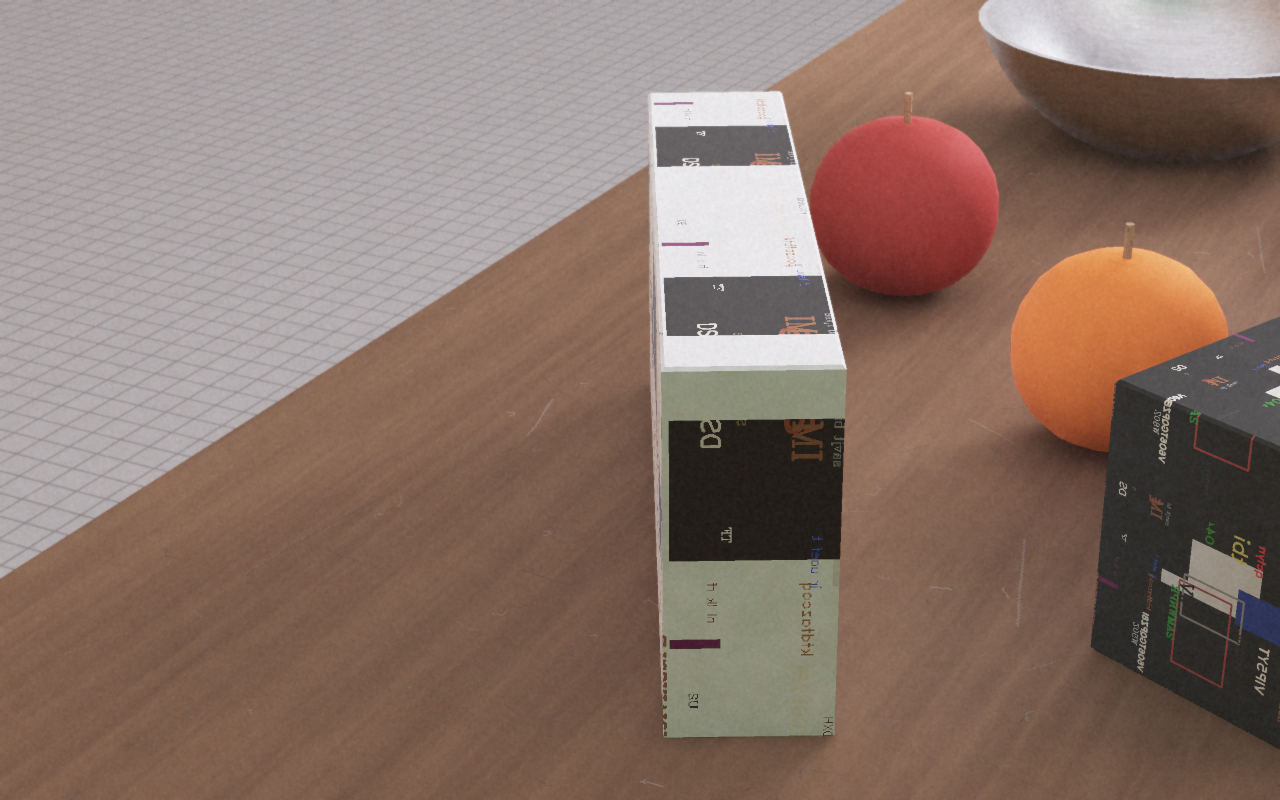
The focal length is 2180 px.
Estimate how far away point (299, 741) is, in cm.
50.0
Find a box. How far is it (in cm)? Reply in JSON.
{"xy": [742, 424], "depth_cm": 46.5}
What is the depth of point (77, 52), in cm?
331.9
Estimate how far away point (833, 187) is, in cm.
71.6
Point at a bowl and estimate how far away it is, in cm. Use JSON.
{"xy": [1146, 45], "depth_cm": 94.0}
